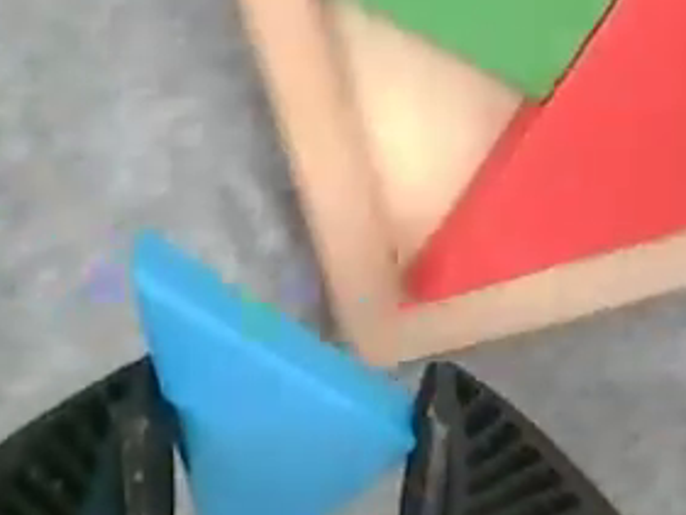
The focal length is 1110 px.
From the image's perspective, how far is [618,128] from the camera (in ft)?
0.551

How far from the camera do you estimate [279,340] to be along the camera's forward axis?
117mm

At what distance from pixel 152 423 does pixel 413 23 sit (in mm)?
74

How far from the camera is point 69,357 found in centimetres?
18.1

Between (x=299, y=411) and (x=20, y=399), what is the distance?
8.2 centimetres

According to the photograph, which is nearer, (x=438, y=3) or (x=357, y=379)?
(x=357, y=379)

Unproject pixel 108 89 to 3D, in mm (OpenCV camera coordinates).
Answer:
(-35, -25, 161)

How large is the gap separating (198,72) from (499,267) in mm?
56

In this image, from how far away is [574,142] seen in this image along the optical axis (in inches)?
6.62

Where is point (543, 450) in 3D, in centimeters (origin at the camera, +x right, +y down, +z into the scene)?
(1.9, 1.9, 11.3)

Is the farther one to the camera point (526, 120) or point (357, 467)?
point (526, 120)

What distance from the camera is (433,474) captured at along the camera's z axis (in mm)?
116

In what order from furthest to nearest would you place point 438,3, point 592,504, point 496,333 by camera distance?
point 496,333
point 438,3
point 592,504

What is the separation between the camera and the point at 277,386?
0.117m

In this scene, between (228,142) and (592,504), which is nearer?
(592,504)

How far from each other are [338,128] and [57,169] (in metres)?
0.043

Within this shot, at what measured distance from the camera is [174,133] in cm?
16.5

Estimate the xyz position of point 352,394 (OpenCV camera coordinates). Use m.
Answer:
(0.001, 0.014, 0.118)

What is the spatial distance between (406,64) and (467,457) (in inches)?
2.88

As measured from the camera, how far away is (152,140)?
16.5 cm

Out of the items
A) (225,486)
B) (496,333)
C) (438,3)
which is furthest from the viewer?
(496,333)

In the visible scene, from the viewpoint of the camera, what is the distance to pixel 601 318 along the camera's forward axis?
19.5 cm
